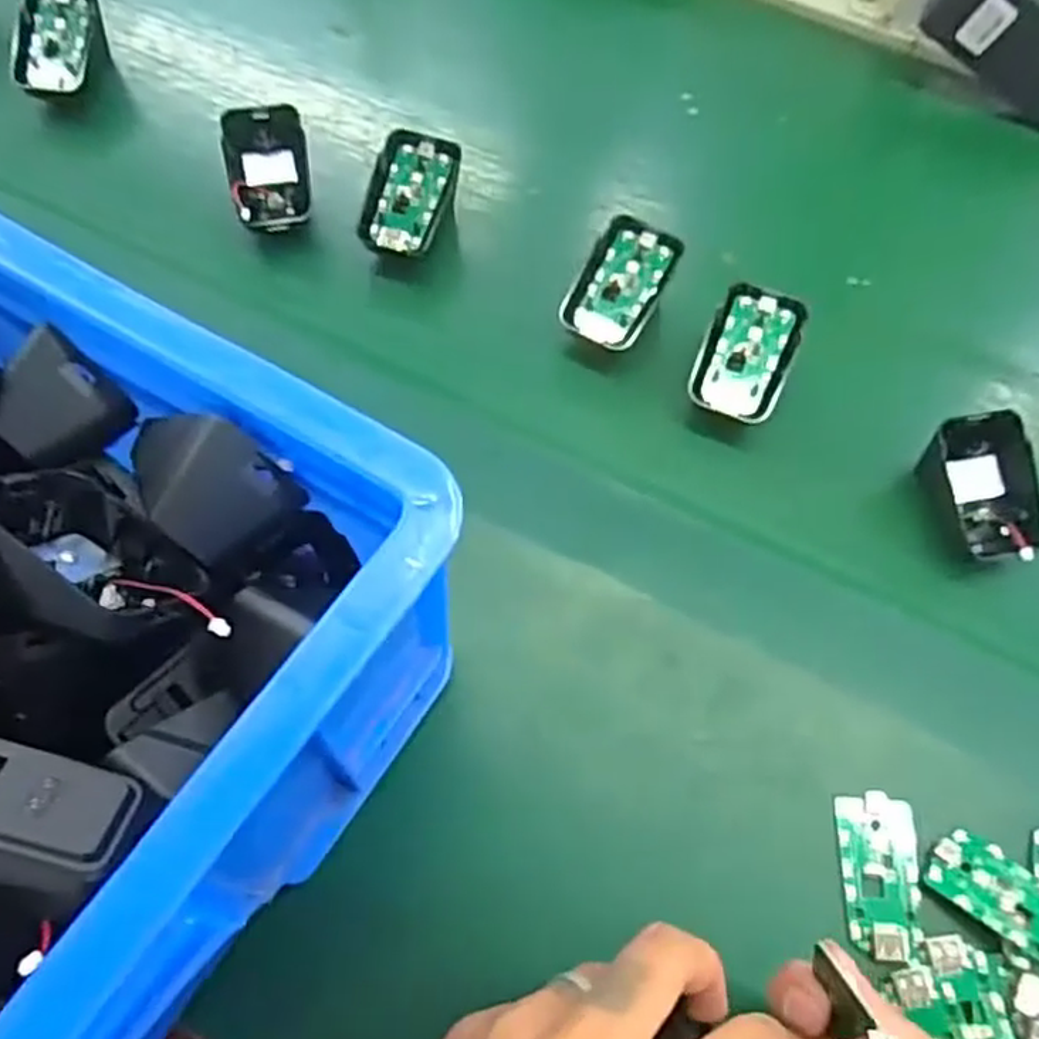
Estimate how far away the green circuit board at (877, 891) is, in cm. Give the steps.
Edge pixels: (871, 791), (890, 969)
True size ≈ 7.4 cm
Size in pixels = √((890 - 871)² + (969 - 791)²) = 179 px
Focal length ≈ 860 px
Depth = focal length · true size / size in pixels = 860 · 7.4 / 179 = 35.6 cm
